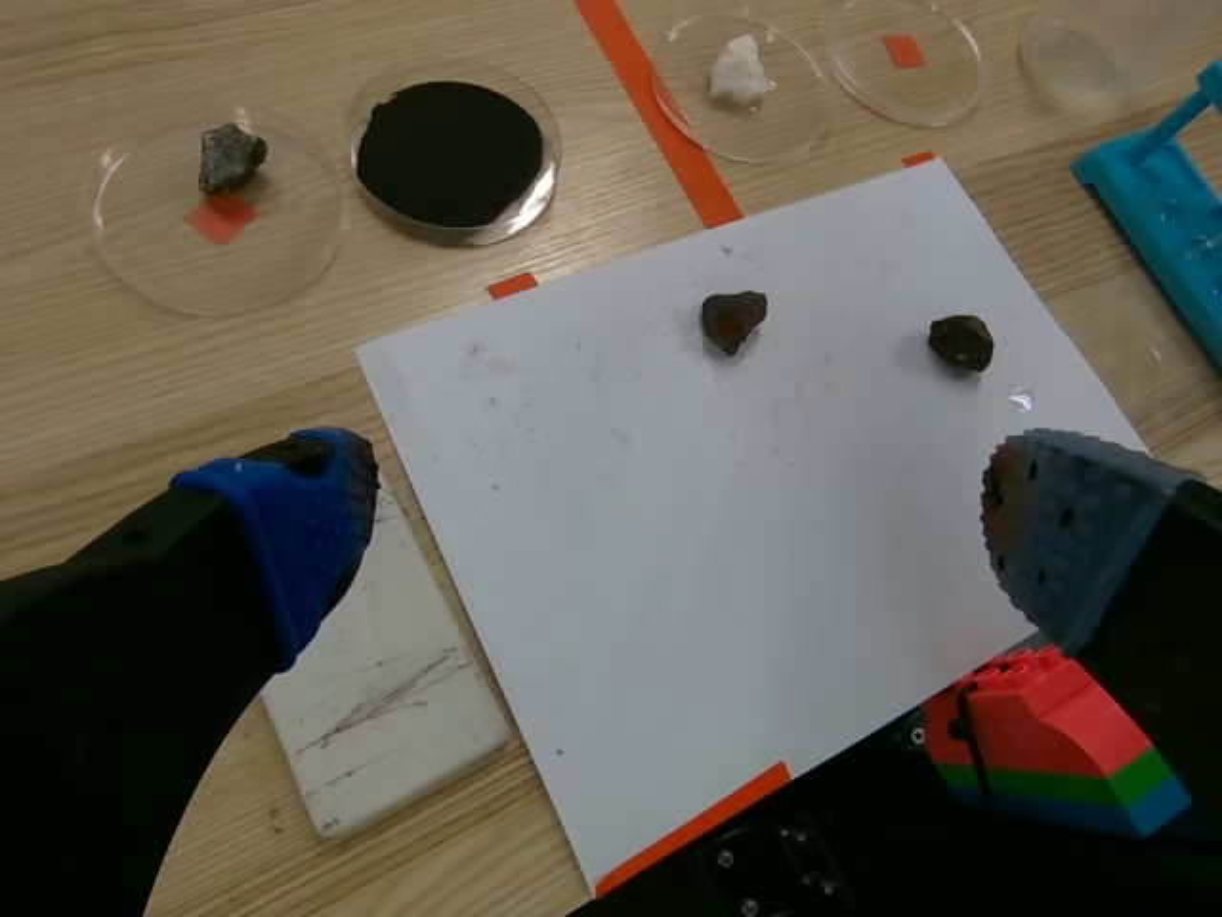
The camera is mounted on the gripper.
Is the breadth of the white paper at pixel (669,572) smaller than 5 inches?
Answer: no
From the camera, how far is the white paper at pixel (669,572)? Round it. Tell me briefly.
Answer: The camera sees the white paper at pixel (669,572) at a depth of 11 inches.
